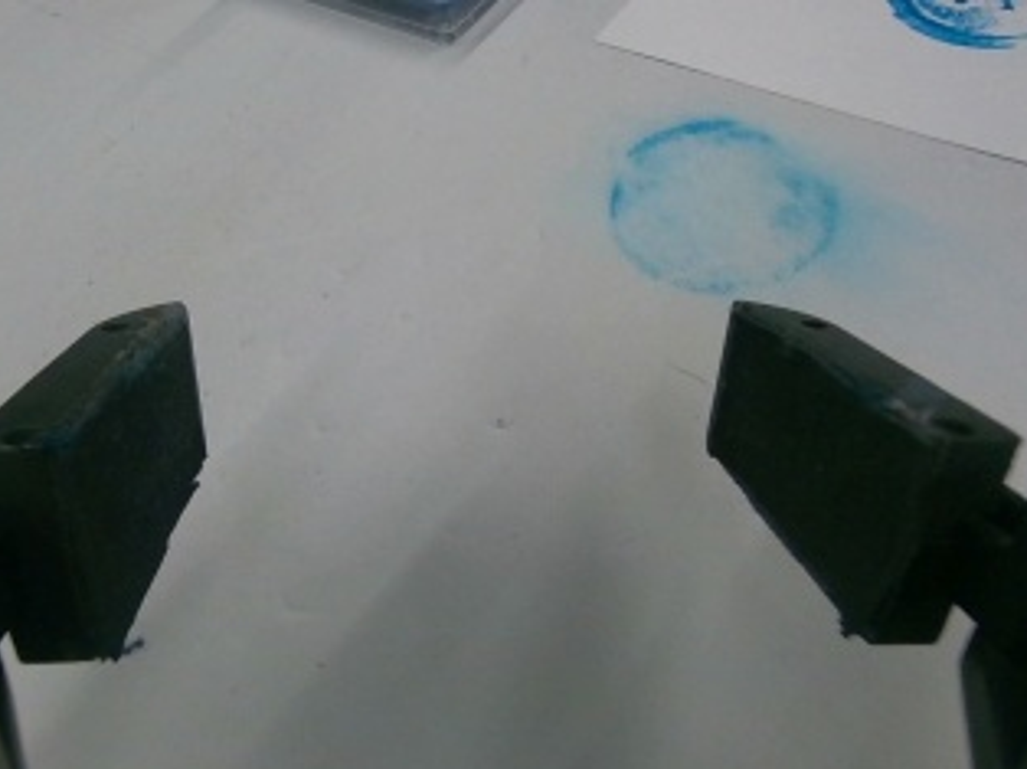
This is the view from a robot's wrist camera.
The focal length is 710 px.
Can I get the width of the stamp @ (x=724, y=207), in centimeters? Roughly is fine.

It measures about 5 centimeters.

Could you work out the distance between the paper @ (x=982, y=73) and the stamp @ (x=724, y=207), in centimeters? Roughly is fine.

That's roughly 7 centimeters.

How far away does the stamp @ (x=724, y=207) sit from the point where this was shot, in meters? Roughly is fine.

I'd estimate 0.15 meters.

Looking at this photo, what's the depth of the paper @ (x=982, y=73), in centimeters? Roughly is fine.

That's 15 centimeters.

